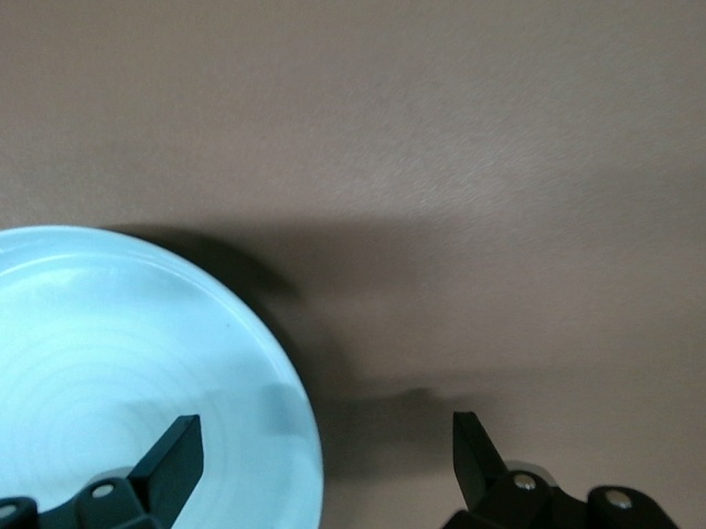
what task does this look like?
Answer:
It looks like the gripper may be about to pick up or place the round dish, but one frame isn't enough to be sure.
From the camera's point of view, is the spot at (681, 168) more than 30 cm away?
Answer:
no
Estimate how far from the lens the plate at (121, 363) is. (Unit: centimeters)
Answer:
around 16.6 cm
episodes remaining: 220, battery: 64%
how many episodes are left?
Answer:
There are 220 episodes left.
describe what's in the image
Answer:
A round, shiny light blue plate-like object sits at the lower left on a plain brownish surface, with two black gripper fingers at the bottom edge.
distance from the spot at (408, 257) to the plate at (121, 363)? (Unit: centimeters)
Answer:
around 11.9 cm
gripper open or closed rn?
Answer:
It's open, with a wide gap between the fingers.
